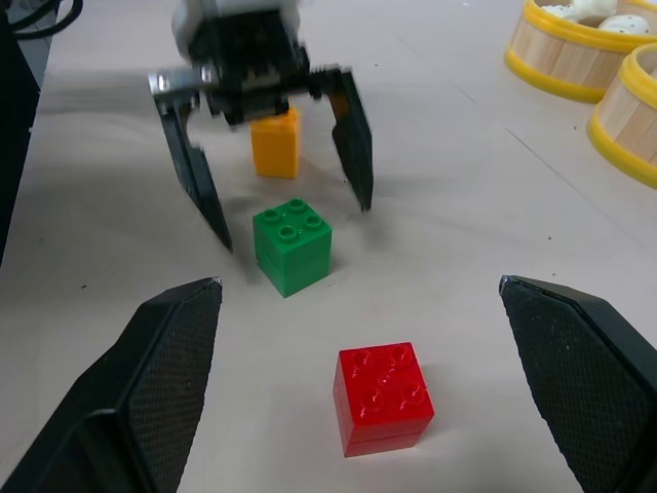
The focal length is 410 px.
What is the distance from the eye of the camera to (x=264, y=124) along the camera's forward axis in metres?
0.250

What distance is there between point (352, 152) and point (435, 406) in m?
0.126

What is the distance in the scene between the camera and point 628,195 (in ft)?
0.971

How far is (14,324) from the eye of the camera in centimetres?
19.0

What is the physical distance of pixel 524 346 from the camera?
3.59 inches

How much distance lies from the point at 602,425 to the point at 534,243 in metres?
0.207

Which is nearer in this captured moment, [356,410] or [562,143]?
[356,410]

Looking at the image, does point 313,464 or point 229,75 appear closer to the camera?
point 313,464

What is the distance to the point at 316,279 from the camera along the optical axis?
218 millimetres

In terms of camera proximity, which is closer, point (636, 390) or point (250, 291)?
point (636, 390)

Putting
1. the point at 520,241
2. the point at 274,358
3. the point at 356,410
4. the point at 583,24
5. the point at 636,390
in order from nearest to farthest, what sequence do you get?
the point at 636,390 < the point at 356,410 < the point at 274,358 < the point at 520,241 < the point at 583,24

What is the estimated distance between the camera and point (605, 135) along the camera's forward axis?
0.337m

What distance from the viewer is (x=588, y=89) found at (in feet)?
1.308

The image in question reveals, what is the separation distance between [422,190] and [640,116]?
189 millimetres

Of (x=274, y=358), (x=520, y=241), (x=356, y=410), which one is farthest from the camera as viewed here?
(x=520, y=241)

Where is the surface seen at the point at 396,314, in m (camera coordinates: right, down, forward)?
(0.037, 0.035, 0.209)

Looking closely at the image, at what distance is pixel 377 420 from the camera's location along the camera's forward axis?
13.2 cm

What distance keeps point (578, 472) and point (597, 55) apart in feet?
1.421

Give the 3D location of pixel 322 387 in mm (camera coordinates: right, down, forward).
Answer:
(-1, 63, 179)

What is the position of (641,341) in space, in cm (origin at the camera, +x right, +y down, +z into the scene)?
(5.2, 1.6, 6.6)

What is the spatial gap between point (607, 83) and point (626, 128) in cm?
10.2

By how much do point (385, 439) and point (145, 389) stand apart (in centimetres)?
10.9

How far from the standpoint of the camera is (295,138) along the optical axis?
0.254 meters
